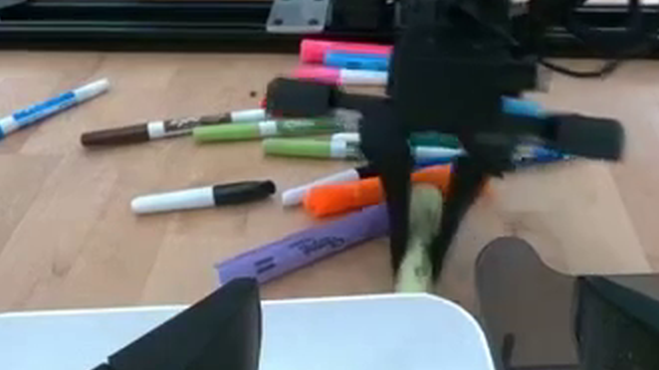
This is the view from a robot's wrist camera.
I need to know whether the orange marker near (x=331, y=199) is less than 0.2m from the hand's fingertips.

nope

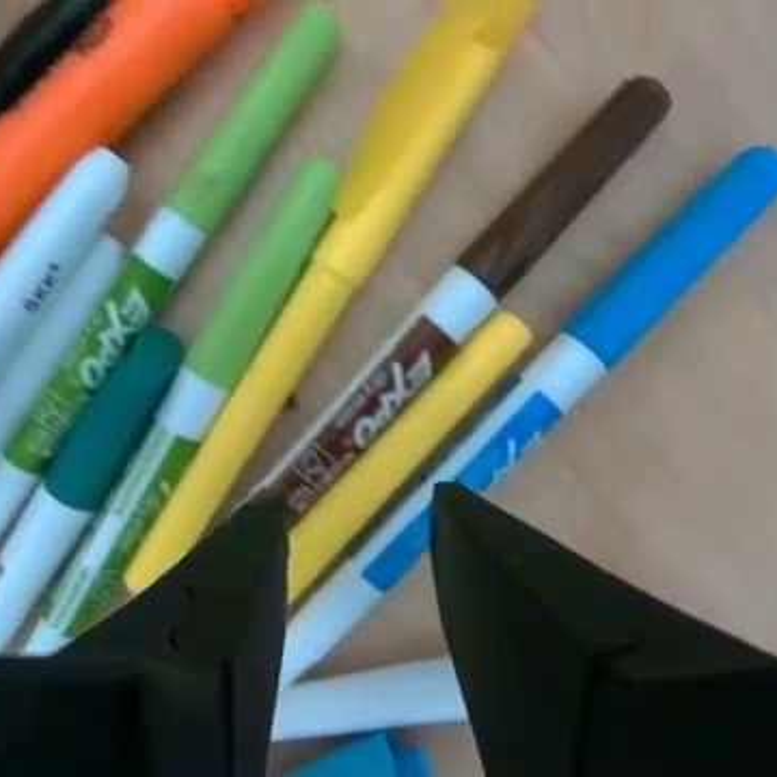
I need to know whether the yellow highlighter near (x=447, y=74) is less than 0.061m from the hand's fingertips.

nope

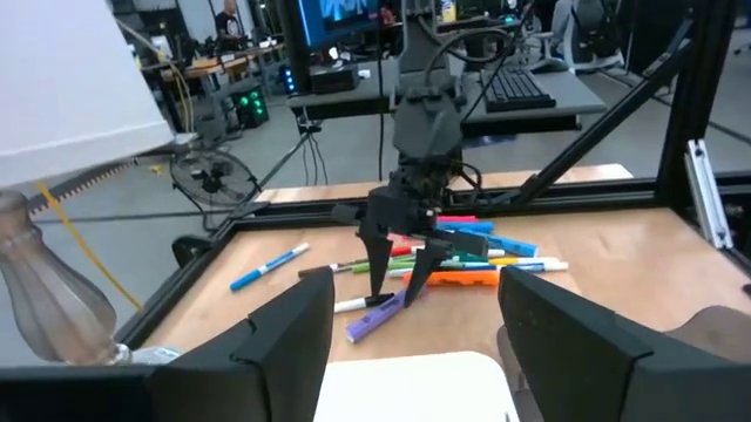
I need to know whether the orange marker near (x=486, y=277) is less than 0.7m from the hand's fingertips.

yep

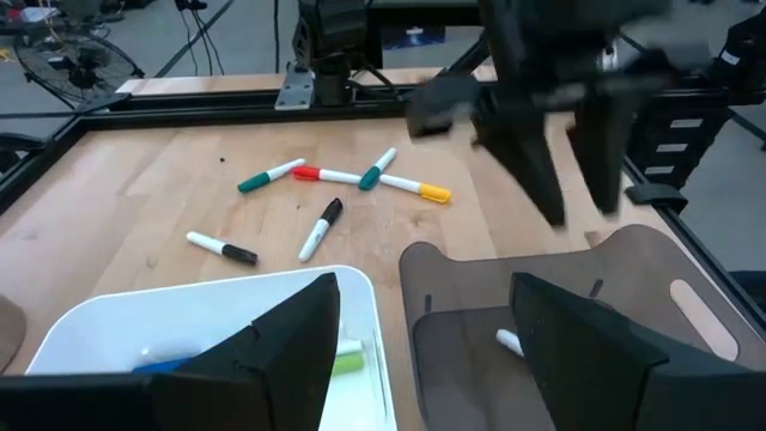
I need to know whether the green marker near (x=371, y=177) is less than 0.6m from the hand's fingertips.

yep

